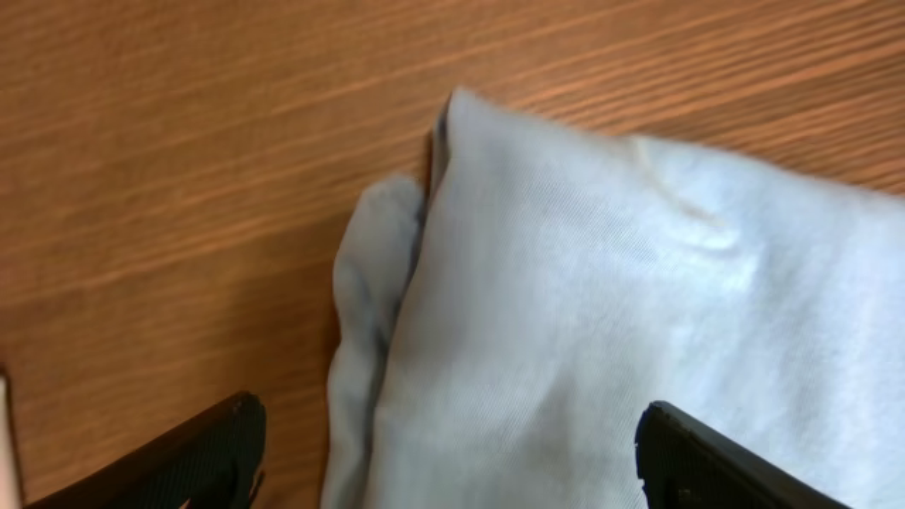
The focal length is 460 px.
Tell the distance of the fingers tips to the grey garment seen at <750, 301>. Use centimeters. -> 11.9 centimeters
